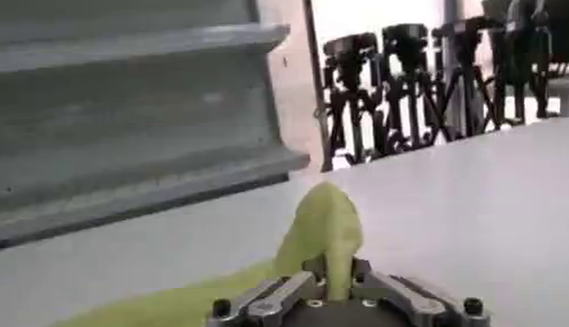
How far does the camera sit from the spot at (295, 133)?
145.4 cm

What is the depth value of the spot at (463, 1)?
187.2 cm

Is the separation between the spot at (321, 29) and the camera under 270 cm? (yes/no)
Yes

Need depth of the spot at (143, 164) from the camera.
130.3 cm

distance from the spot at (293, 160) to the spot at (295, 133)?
37.5 cm

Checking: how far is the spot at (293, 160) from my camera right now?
109.4 cm

